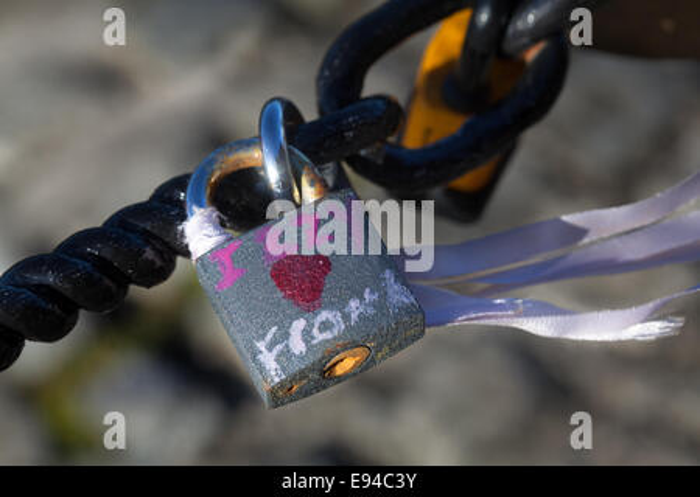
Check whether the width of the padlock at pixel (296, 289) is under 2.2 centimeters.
No.
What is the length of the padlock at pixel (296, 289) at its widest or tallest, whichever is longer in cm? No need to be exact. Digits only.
6
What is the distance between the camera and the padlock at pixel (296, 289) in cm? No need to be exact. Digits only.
25
